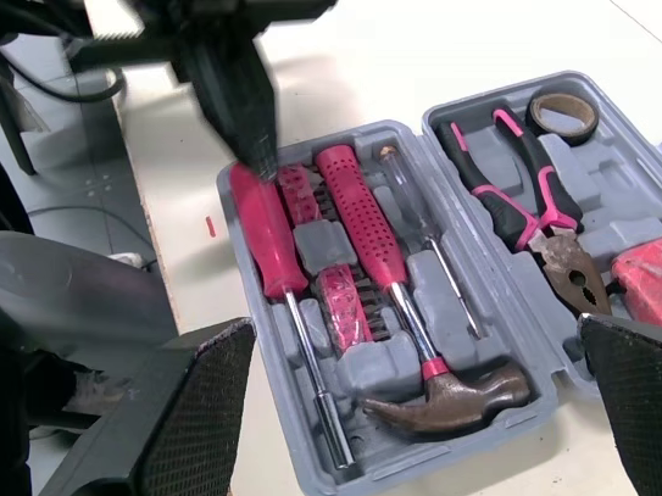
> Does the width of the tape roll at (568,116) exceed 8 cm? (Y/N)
N.
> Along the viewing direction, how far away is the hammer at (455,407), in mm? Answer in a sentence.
Looking through the camera, the hammer at (455,407) is about 210 mm away.
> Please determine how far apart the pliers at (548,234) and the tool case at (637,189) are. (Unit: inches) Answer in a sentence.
The segment joining the pliers at (548,234) and the tool case at (637,189) has a length of 2.5 in.
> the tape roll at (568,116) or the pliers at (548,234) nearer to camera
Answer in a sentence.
Out of the tape roll at (568,116) and the pliers at (548,234), closest to the camera is the pliers.
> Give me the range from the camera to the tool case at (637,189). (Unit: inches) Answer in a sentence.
From the lens, the tool case at (637,189) is about 10.7 in away.
